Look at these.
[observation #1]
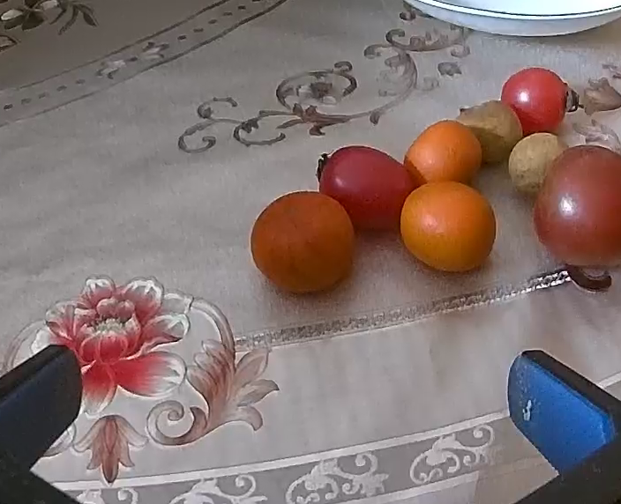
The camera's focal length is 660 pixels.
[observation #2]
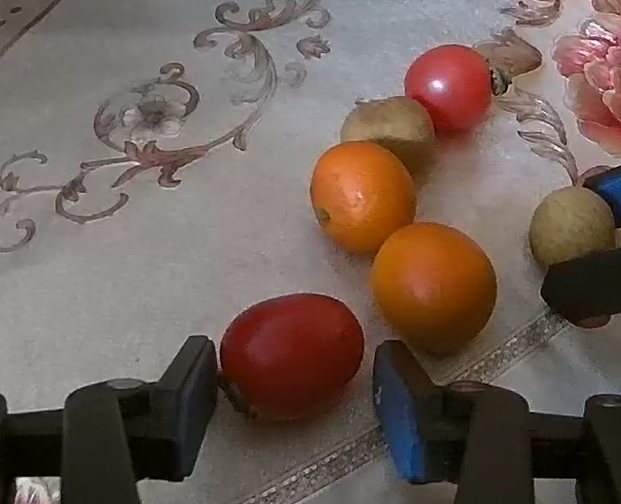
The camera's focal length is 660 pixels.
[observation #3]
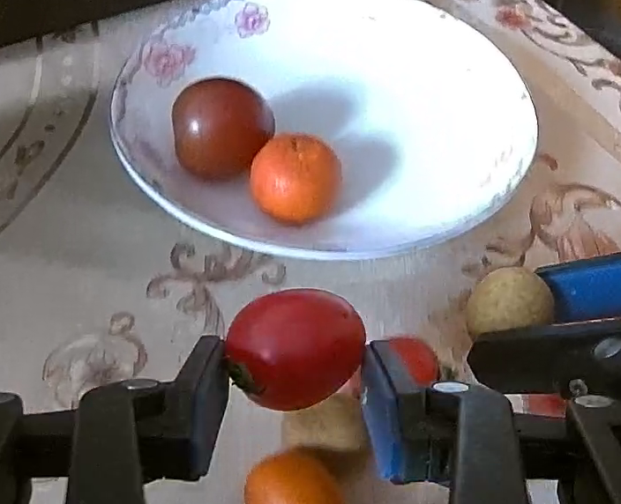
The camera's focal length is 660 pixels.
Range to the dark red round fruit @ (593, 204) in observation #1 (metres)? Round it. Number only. 0.20
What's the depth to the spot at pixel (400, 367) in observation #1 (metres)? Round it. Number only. 0.21
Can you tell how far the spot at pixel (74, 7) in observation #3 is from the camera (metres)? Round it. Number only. 0.32
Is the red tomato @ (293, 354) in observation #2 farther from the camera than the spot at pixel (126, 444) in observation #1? no
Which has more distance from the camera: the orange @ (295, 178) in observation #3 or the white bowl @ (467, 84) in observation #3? white bowl
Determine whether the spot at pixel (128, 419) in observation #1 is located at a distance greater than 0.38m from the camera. no
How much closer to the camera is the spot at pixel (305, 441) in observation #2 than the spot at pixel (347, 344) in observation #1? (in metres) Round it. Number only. 0.05
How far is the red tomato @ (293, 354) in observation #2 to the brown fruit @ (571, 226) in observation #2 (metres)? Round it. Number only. 0.09
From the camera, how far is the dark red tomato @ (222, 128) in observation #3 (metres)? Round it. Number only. 0.25
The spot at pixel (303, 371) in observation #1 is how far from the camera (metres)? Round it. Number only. 0.21
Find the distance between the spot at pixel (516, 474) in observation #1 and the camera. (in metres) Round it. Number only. 0.18
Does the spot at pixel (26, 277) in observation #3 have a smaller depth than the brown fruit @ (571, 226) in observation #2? no
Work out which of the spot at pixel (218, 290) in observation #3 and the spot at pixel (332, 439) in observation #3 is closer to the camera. spot at pixel (332, 439) in observation #3
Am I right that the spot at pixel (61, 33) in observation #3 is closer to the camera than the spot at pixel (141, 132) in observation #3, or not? no
